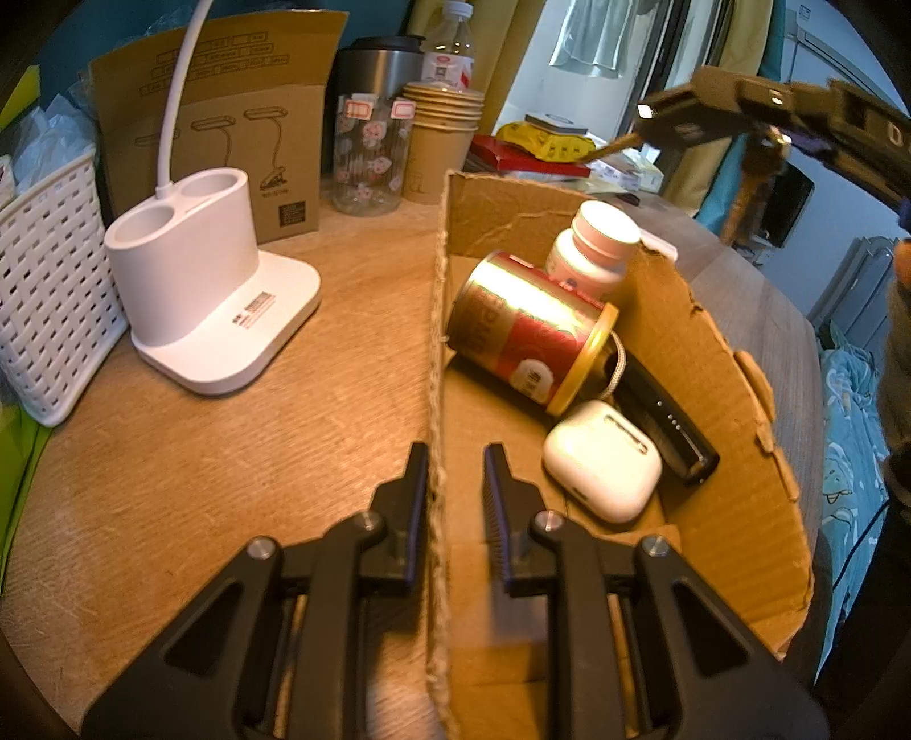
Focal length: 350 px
### If the robot shifts sideways to the camera's left, does it go toward or away from the white earbud case seen at (600, 458)?
away from

### Would the test x < width / 2 evaluate to true for the lamp carton seen at (227, 125)?
yes

